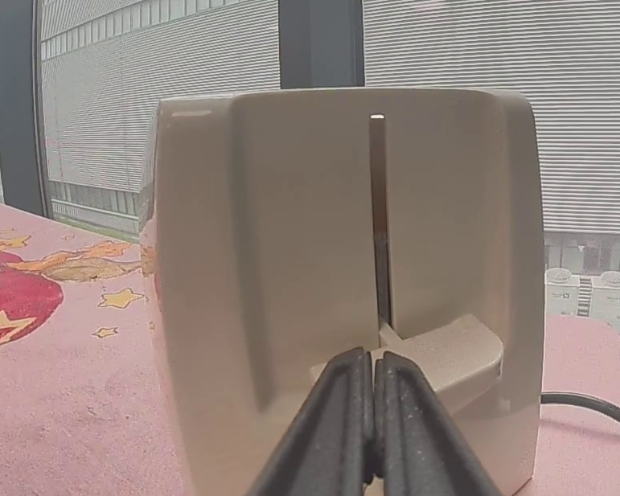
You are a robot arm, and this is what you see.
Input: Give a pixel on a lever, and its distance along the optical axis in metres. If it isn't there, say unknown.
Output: (433, 341), 0.12 metres
